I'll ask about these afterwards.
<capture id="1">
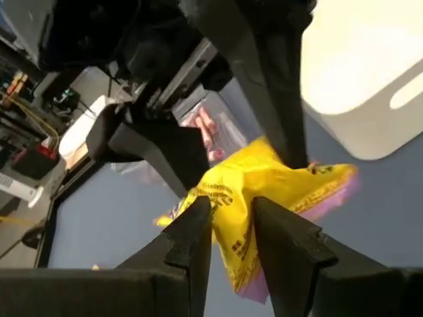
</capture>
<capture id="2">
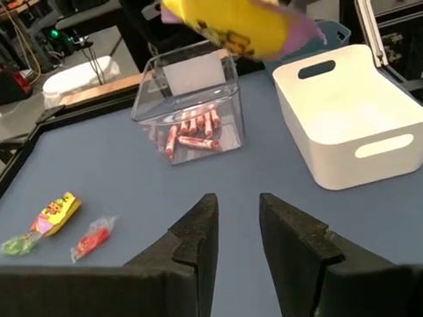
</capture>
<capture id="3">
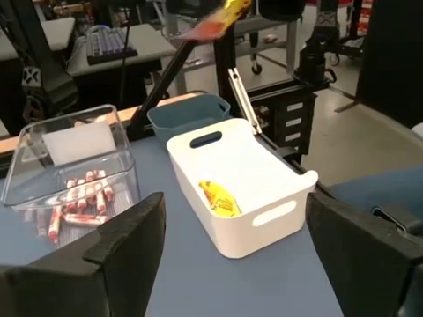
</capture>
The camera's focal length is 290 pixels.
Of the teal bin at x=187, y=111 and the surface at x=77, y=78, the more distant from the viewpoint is the surface at x=77, y=78.
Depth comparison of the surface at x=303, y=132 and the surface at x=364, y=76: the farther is the surface at x=364, y=76.
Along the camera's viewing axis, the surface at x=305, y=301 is 29.4 cm out.
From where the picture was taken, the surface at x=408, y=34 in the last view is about 184.0 cm away.
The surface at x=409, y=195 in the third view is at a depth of 63.9 cm.
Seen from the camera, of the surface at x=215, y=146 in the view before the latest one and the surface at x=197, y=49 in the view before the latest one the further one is the surface at x=197, y=49 in the view before the latest one.
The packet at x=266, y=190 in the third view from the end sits 11.0 cm from the camera.
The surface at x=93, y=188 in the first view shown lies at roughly 59.0 cm from the camera.
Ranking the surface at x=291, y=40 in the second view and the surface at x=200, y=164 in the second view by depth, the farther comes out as the surface at x=200, y=164 in the second view.
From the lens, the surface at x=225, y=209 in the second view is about 36.4 cm away.
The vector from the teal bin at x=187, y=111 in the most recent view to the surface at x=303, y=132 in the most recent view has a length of 33.4 cm.
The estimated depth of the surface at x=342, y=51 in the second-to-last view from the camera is 41.7 cm.
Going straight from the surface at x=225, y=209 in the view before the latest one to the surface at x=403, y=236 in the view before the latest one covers 19.1 cm.
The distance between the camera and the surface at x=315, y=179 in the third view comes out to 32.7 cm.
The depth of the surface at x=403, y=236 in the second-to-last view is 27.6 cm.
